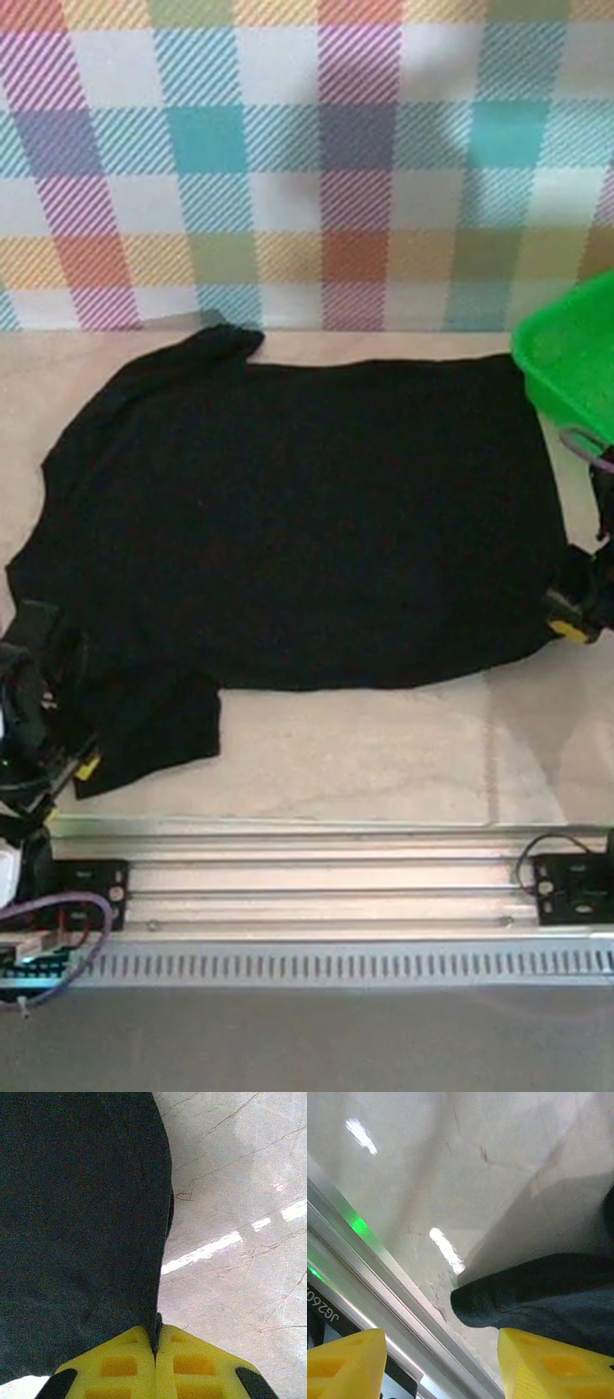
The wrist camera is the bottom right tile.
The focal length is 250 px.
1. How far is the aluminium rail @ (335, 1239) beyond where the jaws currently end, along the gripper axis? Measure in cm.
4.8
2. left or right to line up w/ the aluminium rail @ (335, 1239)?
left
